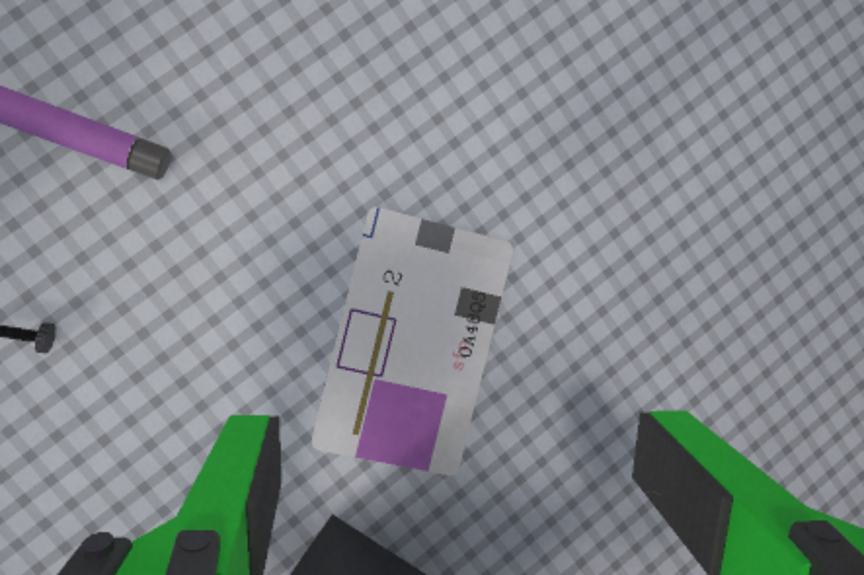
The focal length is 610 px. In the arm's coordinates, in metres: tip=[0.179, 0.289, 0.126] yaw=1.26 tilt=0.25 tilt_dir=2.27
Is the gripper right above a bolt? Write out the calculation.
Bolt: at (24, 334)
Where the gripper would land: (398, 383)
Gap right in the image: about -0.119 m
Gap up in the image: about 0.022 m
Image right, in the arm's axes = (cos(yaw), sin(yaw)) = (cos(1.26), sin(1.26)) = (0.306, 0.952)
Image up, in the arm's axes = (-sin(yaw), cos(yaw)) = (-0.952, 0.306)
Move = gap right * image right + gap up * image up = -0.119 * (0.306, 0.952) + 0.022 * (-0.952, 0.306) = (-0.057, -0.107) m
New position = tip + move = (0.179, 0.289) + (-0.057, -0.107) = (0.122, 0.182) m
Distance to move = sqrt((-0.057)^2 + (-0.107)^2) = 0.121 m
Lined up (within 0.02 m)? 0.121 >= 0.02, so no
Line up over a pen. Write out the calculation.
Pen: at (6, 106)
Where the gripper would land: (398, 383)
Gap right in the image: about -0.121 m
Gap up in the image: about 0.089 m
Image right, in the arm's axes = (cos(yaw), sin(yaw)) = (cos(1.26), sin(1.26)) = (0.306, 0.952)
Image up, in the arm's axes = (-sin(yaw), cos(yaw)) = (-0.952, 0.306)
Move = gap right * image right + gap up * image up = -0.121 * (0.306, 0.952) + 0.089 * (-0.952, 0.306) = (-0.122, -0.088) m
New position = tip + move = (0.179, 0.289) + (-0.122, -0.088) = (0.057, 0.201) m
Distance to move = sqrt((-0.122)^2 + (-0.088)^2) = 0.150 m
Already lined up (within 0.02 m)? 0.150 >= 0.02, so no
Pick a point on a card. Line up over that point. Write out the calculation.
Card: at (412, 344)
Where the gripper would land: (398, 383)
Gap right in the image: about 0.004 m
Gap up in the image: about 0.014 m
Image right, in the arm's axes = (cos(yaw), sin(yaw)) = (cos(1.26), sin(1.26)) = (0.306, 0.952)
Image up, in the arm's axes = (-sin(yaw), cos(yaw)) = (-0.952, 0.306)
Move = gap right * image right + gap up * image up = 0.004 * (0.306, 0.952) + 0.014 * (-0.952, 0.306) = (-0.012, 0.008) m
New position = tip + move = (0.179, 0.289) + (-0.012, 0.008) = (0.167, 0.297) m
Distance to move = sqrt((-0.012)^2 + 0.008^2) = 0.014 m
Already lined up (within 0.02 m)? 0.014 < 0.02, so yes
